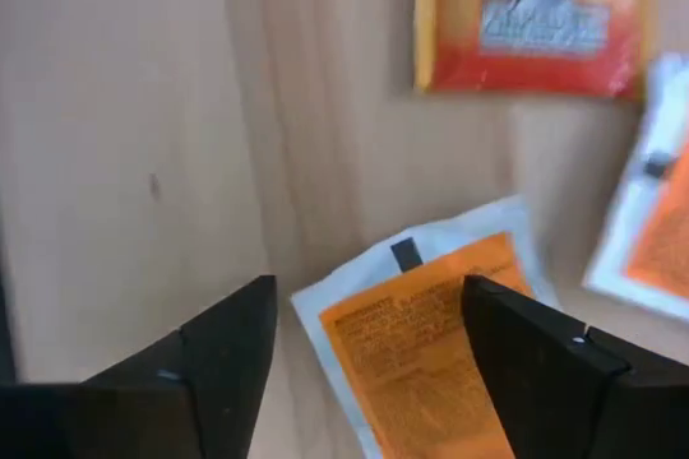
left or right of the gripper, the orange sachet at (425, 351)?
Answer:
Right
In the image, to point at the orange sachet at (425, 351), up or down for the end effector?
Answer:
Down
